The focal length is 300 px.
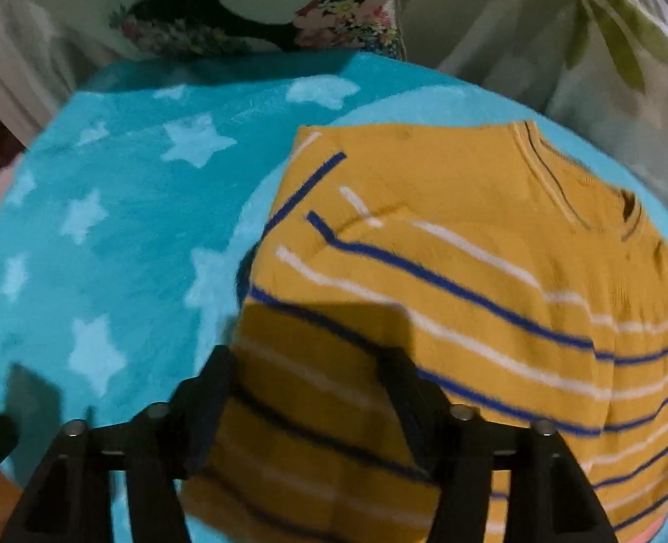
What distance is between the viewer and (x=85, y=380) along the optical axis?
5.32 inches

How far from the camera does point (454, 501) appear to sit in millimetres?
45

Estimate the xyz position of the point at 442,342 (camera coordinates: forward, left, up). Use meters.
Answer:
(0.113, -0.044, -0.028)

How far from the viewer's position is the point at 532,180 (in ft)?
0.536

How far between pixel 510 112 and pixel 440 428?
249 mm

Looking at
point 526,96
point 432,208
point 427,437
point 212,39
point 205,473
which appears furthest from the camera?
point 526,96

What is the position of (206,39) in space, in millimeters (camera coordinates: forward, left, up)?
(186, 103, 200)

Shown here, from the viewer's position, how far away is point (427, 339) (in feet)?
0.372

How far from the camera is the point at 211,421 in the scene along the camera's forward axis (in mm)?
79

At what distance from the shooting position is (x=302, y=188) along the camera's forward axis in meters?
0.146

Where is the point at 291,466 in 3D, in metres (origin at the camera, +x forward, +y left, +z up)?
(0.095, 0.014, -0.072)

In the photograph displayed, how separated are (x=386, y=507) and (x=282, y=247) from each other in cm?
11.6

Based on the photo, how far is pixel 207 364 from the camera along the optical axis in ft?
0.316

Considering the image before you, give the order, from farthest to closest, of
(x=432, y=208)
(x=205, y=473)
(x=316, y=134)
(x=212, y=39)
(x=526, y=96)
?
1. (x=526, y=96)
2. (x=212, y=39)
3. (x=316, y=134)
4. (x=432, y=208)
5. (x=205, y=473)

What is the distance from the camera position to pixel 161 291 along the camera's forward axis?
6.11 inches

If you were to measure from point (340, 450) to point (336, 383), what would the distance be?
0.026 metres

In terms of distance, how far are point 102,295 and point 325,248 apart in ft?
0.490

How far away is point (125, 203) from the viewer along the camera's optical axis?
0.176 m

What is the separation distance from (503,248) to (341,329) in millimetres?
85

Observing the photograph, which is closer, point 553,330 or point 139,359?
point 553,330

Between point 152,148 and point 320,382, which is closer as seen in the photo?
point 320,382

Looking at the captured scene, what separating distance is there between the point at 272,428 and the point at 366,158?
0.139 m

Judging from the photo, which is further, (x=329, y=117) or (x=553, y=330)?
(x=329, y=117)
